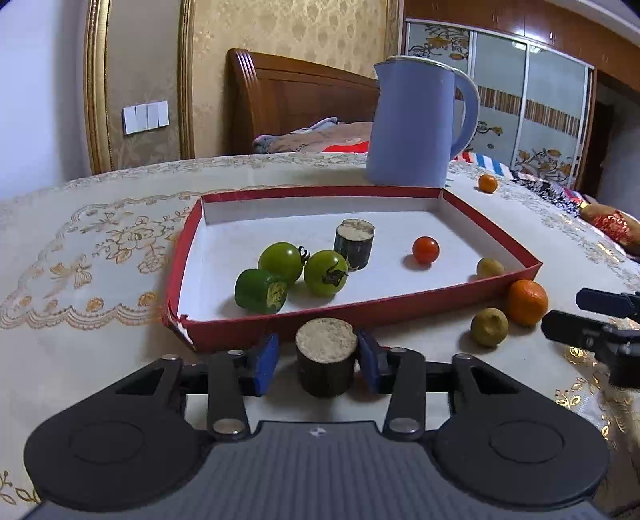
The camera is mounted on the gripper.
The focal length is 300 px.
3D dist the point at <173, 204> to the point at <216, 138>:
900 millimetres
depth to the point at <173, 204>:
374 millimetres
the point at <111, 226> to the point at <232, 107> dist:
1035 millimetres
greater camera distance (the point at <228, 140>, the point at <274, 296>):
the point at <228, 140>
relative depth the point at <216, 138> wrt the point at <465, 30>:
-1223 millimetres
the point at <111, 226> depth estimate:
313 millimetres
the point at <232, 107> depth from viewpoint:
1125 millimetres
